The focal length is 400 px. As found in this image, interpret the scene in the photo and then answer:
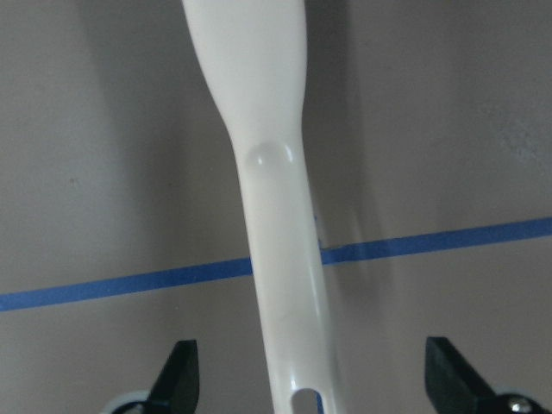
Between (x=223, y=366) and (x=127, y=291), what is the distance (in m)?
0.067

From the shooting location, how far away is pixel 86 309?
219 millimetres

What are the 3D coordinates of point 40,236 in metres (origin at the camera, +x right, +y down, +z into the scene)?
(-0.124, 0.015, 0.206)

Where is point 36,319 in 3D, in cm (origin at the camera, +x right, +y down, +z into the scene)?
(-13.5, 6.1, 22.1)

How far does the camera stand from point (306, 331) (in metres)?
0.144

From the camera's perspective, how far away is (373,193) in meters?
0.196

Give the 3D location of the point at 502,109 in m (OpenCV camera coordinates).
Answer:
(0.100, -0.045, 0.184)

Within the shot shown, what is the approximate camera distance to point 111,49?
0.578 ft

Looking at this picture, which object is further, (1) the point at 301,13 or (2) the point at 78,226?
(2) the point at 78,226

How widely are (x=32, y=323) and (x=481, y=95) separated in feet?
0.846

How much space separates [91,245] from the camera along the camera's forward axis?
0.679ft

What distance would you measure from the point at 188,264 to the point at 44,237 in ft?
0.243

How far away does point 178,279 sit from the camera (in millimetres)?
213

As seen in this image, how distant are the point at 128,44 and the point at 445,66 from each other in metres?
0.139

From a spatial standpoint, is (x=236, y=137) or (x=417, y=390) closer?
(x=236, y=137)

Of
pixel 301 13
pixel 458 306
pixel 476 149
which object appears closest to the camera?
pixel 301 13

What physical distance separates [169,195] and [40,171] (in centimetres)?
6.3

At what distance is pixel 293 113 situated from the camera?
140 mm

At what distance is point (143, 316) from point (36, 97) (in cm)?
12.0

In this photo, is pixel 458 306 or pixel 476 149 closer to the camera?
pixel 476 149

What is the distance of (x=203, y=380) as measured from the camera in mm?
227

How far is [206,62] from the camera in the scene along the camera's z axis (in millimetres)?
130

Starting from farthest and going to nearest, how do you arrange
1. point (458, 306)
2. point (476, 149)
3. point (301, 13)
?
point (458, 306)
point (476, 149)
point (301, 13)
